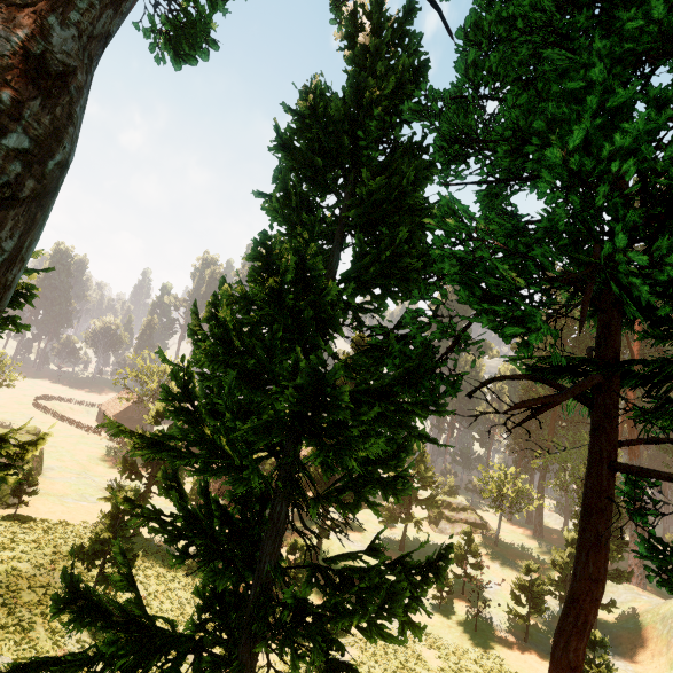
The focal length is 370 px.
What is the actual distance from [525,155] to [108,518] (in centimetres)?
2489

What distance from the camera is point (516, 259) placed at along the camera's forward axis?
6.95m

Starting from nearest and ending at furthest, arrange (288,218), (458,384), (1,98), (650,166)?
1. (1,98)
2. (650,166)
3. (458,384)
4. (288,218)

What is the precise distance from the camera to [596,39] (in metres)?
5.73

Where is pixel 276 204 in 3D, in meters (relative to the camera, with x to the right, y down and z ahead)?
(-1.33, -2.92, 7.99)

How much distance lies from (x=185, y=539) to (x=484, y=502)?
83387 millimetres

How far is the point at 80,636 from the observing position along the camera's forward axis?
678 inches

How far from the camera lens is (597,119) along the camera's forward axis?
14.7ft

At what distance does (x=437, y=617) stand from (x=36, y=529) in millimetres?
32390

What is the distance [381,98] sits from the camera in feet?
31.8

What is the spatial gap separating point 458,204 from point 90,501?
4458cm

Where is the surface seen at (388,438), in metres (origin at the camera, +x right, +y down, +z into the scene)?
(1.38, 2.74, 10.04)

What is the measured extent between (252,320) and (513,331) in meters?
5.69

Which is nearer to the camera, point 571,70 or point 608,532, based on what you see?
point 571,70

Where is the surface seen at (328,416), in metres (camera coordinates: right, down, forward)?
(-0.16, 1.46, 6.74)

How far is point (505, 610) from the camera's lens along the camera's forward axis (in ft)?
117

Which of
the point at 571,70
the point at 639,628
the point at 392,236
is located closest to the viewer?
the point at 571,70

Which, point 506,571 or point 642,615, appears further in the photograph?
point 506,571

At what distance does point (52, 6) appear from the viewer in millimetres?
3421

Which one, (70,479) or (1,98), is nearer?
(1,98)

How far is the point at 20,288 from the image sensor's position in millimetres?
10163

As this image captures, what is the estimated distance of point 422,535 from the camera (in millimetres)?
51827

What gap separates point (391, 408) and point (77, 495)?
42.2 metres
